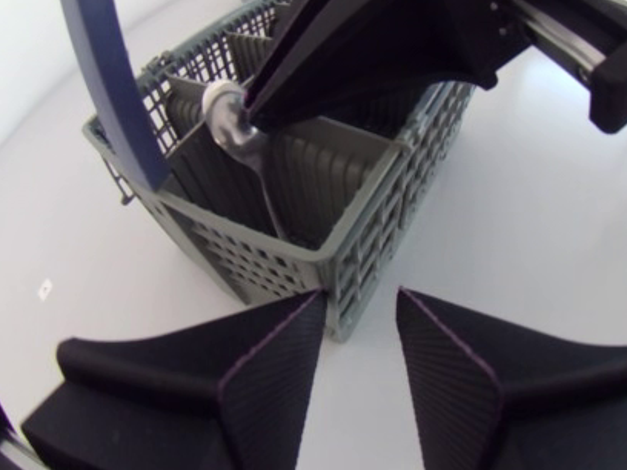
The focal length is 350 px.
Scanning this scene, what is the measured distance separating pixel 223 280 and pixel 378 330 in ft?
0.305

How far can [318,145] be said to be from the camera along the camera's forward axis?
0.152m

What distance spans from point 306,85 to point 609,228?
25.9cm

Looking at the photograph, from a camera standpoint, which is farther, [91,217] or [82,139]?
[82,139]

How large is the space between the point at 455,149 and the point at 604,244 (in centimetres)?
14.7

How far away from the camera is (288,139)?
0.496 ft

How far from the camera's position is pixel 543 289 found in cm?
19.2

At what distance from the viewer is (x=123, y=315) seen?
0.222 meters

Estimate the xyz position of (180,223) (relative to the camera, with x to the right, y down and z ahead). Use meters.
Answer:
(-0.056, -0.004, 0.139)

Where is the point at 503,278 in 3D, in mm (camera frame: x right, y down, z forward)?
(122, 30, 200)

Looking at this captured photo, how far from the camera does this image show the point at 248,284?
0.174m

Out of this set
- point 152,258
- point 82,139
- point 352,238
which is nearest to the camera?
point 352,238

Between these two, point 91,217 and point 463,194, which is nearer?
point 463,194

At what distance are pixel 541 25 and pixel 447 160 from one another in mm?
201

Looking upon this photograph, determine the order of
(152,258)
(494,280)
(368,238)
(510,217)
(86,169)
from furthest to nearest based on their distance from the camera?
(86,169) > (152,258) > (510,217) > (494,280) > (368,238)

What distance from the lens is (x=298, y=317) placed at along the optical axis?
3.22 inches

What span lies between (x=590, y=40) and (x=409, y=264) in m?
0.177

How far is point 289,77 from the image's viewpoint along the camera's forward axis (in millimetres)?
99

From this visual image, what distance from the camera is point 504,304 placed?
192mm

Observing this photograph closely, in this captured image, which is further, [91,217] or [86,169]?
[86,169]

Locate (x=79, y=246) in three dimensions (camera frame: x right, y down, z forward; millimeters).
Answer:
(-210, 13, 259)

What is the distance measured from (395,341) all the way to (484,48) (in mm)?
161

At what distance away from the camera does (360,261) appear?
136 mm
